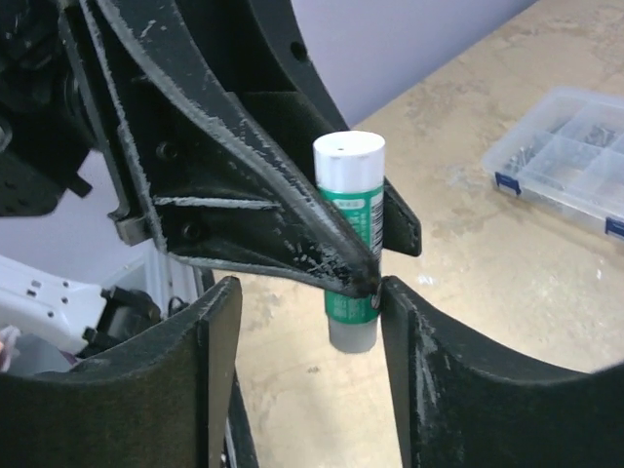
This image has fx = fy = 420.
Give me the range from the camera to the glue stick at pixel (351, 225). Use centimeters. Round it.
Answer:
About 12 centimeters.
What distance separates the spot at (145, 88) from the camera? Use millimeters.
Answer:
About 134 millimeters.
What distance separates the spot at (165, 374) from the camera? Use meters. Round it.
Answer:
About 0.09 meters.
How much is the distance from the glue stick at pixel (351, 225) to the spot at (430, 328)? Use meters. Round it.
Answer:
About 0.03 meters.
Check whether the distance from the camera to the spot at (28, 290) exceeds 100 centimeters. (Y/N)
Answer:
N.
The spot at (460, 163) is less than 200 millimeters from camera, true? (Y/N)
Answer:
N.
